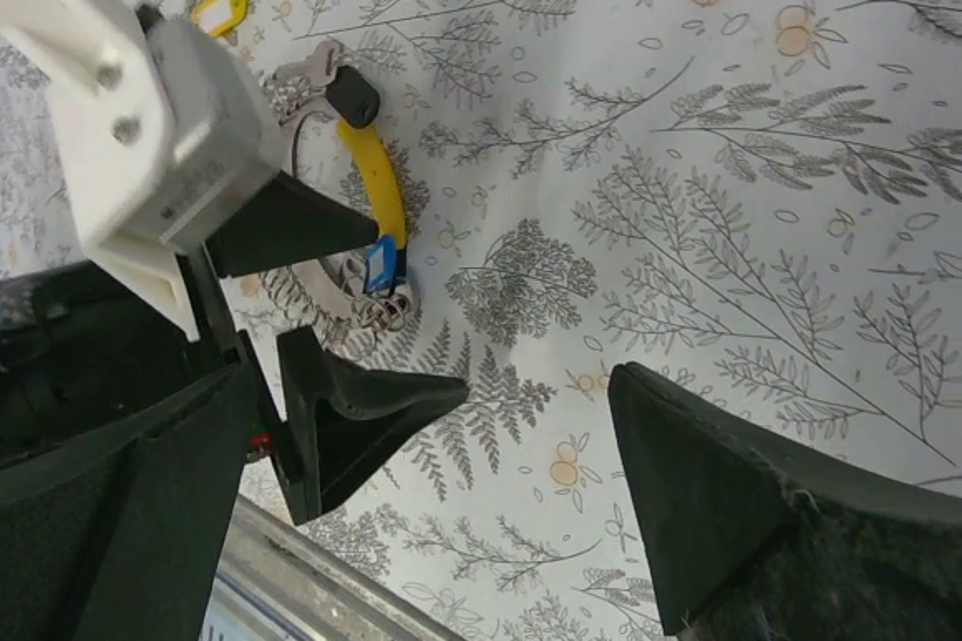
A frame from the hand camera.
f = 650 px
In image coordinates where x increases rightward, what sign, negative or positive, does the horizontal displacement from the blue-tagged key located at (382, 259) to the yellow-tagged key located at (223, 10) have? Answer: Negative
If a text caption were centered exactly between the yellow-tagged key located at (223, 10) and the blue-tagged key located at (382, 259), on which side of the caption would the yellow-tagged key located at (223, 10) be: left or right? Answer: Left
